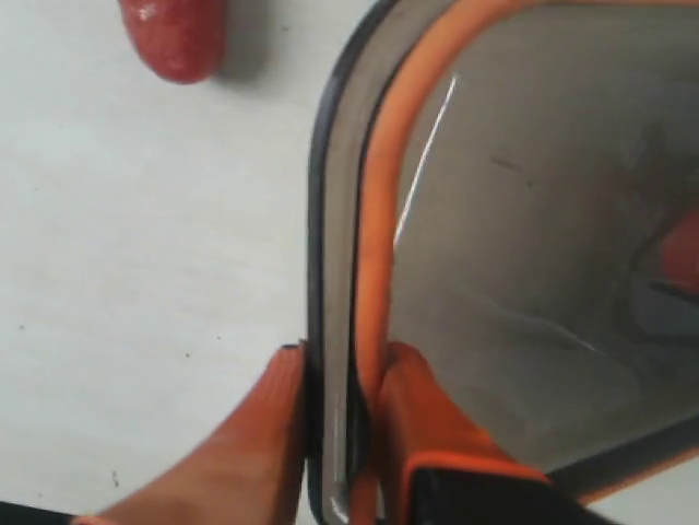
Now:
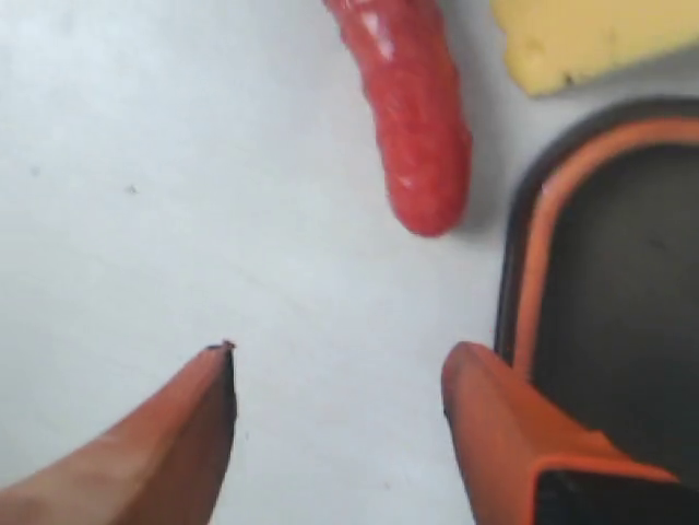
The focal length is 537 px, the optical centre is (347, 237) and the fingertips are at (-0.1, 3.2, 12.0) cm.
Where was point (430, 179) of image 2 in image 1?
[168, 10]
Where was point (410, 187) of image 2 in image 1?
[146, 20]
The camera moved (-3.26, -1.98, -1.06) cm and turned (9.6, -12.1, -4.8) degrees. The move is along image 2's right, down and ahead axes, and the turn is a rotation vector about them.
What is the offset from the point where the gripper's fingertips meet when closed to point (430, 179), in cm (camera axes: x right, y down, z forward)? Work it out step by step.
Match in image 1: (168, 10)
Lens distortion: small
Without the rotation = (168, 10) rotated by (-9.6, 12.1, 4.8) degrees = (308, 109)
Disparity in x = 308 - 430 = -122 px
Pixels from centre = 308 - 347 = -39 px
Depth = (focal length * move right - pixels from centre * move ahead) / disparity = (537 * (-3.26) - (-39) * (-1.06)) / (-122) = (-1750.62 - 41.34) / (-122) = -1791.96 / (-122) = 14.7 cm
Right of the camera = (x - centre x) * depth / focal length = (430 - 347) * 14.7 / 537 = 2.3 cm
Down from the camera = (y - centre y) * depth / focal length = (179 - 237) * 14.7 / 537 = -1.6 cm
From the fingertips = (right, down, depth) - fingertips = (2.3, -1.6, 14.7) - (-0.1, 3.2, 12.0) = (2.4, -4.8, 2.7) cm
Between the fingers? no
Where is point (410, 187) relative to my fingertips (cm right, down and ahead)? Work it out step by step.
Match in image 1: (146, 20)
Lens distortion: small
Without the rotation = (146, 20) rotated by (-9.6, 12.1, 4.8) degrees = (287, 117)
Disparity in x = 287 - 410 = -123 px
Pixels from centre = 287 - 347 = -60 px
Depth = (focal length * move right - pixels from centre * move ahead) / disparity = (537 * (-3.26) - (-60) * (-1.06)) / (-123) = (-1750.62 - 63.6) / (-123) = -1814.22 / (-123) = 14.7 cm
Right of the camera = (x - centre x) * depth / focal length = (410 - 347) * 14.7 / 537 = 1.7 cm
Down from the camera = (y - centre y) * depth / focal length = (187 - 237) * 14.7 / 537 = -1.4 cm
From the fingertips = (right, down, depth) - fingertips = (1.7, -1.4, 14.7) - (-0.1, 3.2, 12.0) = (1.8, -4.6, 2.7) cm
Between the fingers? no
